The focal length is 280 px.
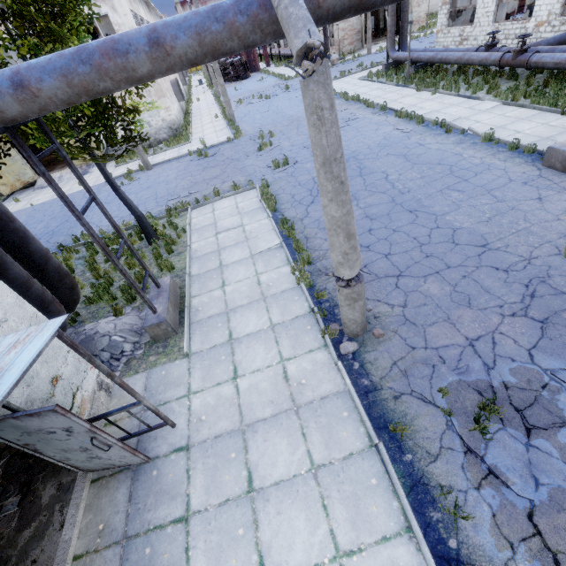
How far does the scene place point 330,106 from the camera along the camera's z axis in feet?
11.6

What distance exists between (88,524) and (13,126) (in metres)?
6.28

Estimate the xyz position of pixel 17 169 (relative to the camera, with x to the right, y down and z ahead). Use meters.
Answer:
(-20.26, -8.66, 21.58)

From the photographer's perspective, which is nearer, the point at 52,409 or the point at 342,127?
the point at 52,409

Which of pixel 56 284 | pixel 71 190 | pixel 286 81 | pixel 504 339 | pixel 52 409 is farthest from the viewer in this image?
pixel 286 81

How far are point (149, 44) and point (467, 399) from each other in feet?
22.9

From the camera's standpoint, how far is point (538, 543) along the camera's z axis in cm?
328

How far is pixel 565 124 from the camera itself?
33.8ft

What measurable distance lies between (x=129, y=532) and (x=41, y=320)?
3.79 metres

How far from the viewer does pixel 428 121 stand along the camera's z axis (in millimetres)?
13570

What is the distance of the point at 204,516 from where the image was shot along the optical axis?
4.20m

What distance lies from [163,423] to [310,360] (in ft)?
9.78

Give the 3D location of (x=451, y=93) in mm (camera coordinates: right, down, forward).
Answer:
(9251, -10416, 15539)

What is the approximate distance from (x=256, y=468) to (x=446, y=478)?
2.74 metres

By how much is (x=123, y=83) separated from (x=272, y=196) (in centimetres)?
755

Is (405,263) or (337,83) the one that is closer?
(405,263)

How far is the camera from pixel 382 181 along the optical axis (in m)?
10.3

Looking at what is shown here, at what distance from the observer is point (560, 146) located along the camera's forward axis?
8.20 metres

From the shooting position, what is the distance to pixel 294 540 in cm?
378

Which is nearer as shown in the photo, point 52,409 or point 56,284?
point 52,409

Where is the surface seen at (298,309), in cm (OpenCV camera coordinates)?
(37, 62, 677)

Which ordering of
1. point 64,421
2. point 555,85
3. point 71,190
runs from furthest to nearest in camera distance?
point 71,190
point 555,85
point 64,421

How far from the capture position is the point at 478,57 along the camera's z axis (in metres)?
15.6
